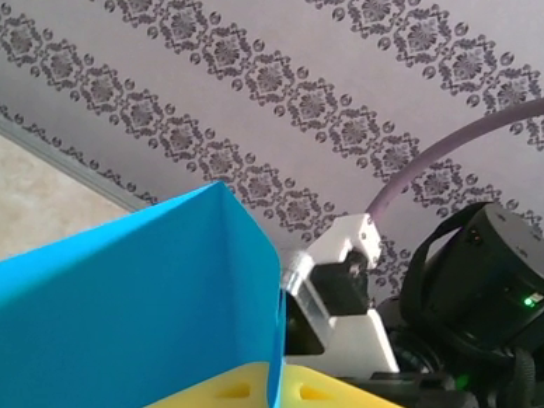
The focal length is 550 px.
State how much farther from the camera point (132, 170) is than point (438, 75). Answer in a sentence.
=> Depth difference is 5.1 inches.
State how much farther from the camera point (424, 215) is than point (492, 76). Answer in a sentence.
=> Depth difference is 3.9 inches.
Judge whether point (342, 110) lies more than 10 inches away from the camera. Yes or no?
=> Yes
What's the distance to point (69, 216) from the camera position? Tell me briefly.
=> 24.2 inches from the camera.
Say how far point (342, 110) is from point (69, 216). Tell me briefly.
=> Around 13.2 inches.
